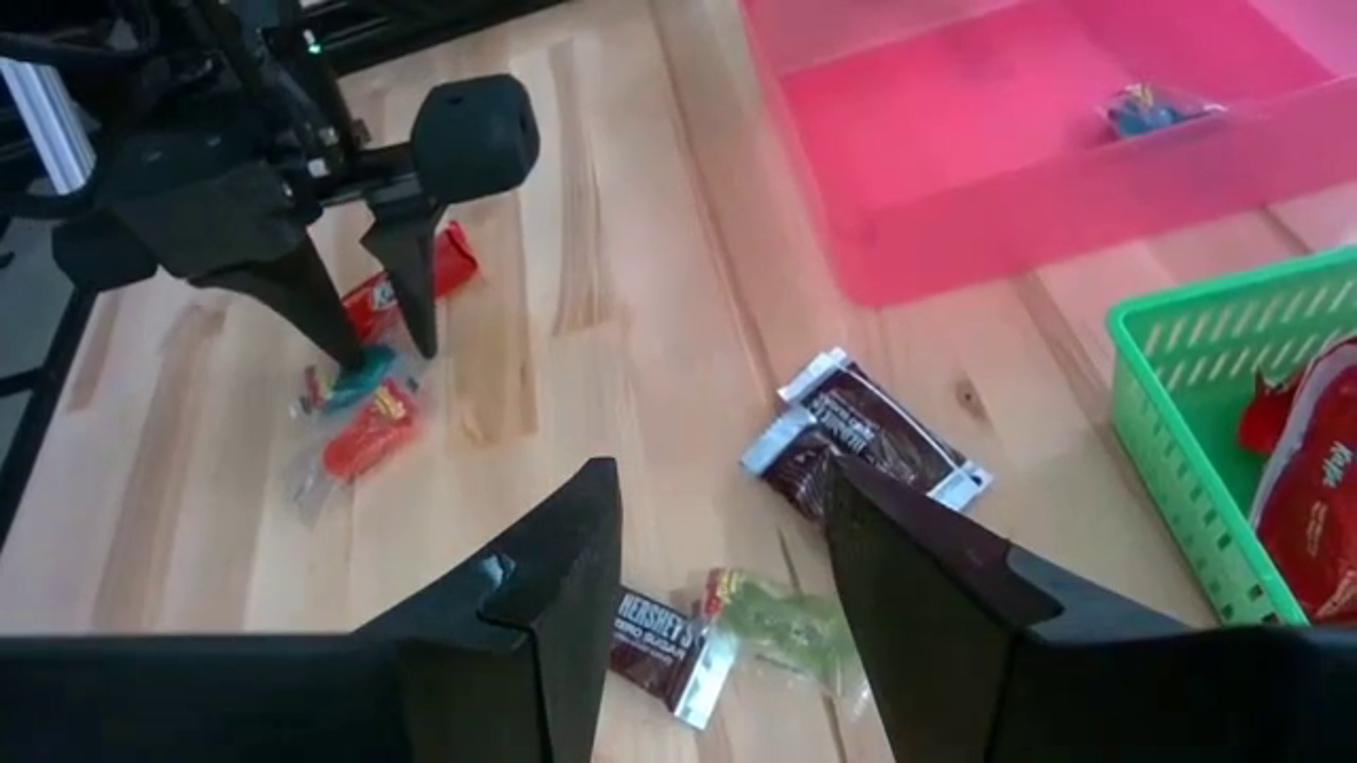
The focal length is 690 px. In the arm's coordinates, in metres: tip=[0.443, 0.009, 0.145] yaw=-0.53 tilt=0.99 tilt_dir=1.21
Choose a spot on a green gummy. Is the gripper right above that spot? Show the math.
Green gummy: pixel (789, 628)
Where the gripper would land: (819, 680)
Gap right in the image ≈ -0.008 m
Gap up in the image ≈ 0.016 m
Image right, in the arm's axes = (cos(yaw), sin(yaw)) = (cos(-0.53), sin(-0.53)) = (0.863, -0.506)
Image up, in the arm's axes = (-sin(yaw), cos(yaw)) = (0.506, 0.863)
Move = gap right × image right + gap up × image up = -0.008 × (0.863, -0.506) + 0.016 × (0.506, 0.863) = (0.001, 0.018) m
Target = tip + move = (0.443, 0.009) + (0.001, 0.018) = (0.444, 0.027) m
Distance to move = √(0.001² + 0.018²) = 0.018 m
Lined up (within 0.02 m)? 0.018 < 0.02, so yes
